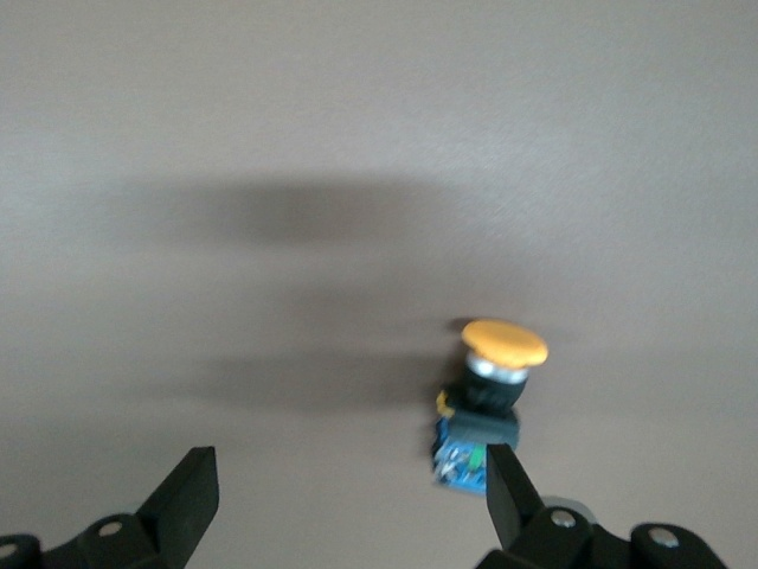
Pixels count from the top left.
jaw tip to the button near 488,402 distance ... 7.6 cm
